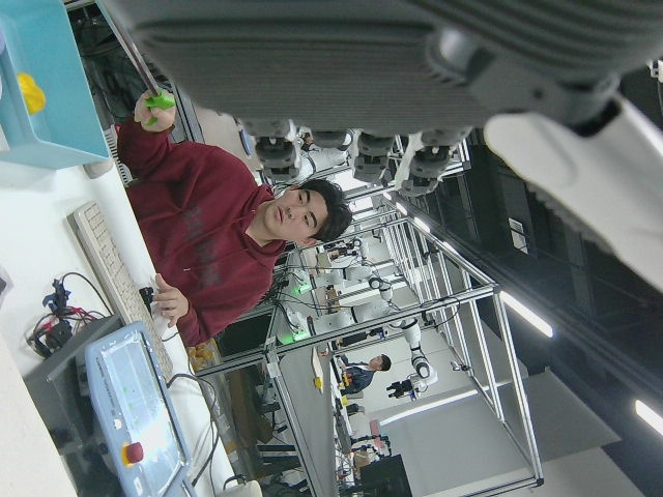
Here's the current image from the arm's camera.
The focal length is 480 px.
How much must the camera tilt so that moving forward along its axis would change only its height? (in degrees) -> Approximately 88°.
